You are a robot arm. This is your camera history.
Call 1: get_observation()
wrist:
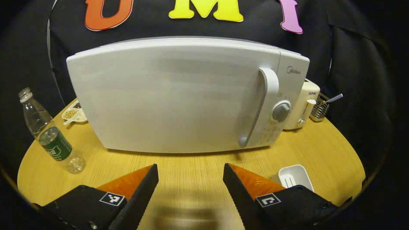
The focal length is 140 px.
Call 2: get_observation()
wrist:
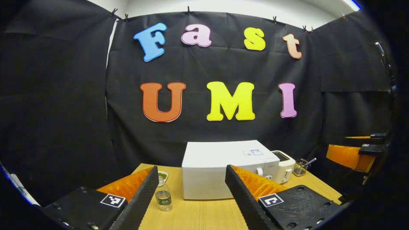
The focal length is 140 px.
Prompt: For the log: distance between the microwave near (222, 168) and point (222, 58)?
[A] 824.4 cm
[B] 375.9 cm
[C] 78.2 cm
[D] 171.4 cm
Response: [C] 78.2 cm

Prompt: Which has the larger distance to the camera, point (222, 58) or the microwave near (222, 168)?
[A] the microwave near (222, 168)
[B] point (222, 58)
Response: [B] point (222, 58)

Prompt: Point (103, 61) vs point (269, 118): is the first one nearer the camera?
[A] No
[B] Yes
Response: [B] Yes

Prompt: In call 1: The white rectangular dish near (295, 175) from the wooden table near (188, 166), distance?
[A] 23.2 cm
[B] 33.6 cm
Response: [A] 23.2 cm

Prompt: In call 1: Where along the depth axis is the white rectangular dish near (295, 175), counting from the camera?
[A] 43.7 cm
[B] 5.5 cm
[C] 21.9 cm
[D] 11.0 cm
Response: [C] 21.9 cm

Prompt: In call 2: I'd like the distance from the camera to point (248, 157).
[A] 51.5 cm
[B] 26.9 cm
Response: [A] 51.5 cm

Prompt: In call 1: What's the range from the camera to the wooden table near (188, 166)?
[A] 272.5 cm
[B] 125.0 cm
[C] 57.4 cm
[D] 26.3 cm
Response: [D] 26.3 cm

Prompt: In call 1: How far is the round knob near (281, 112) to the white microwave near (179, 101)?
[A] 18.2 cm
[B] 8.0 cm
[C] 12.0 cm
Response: [A] 18.2 cm

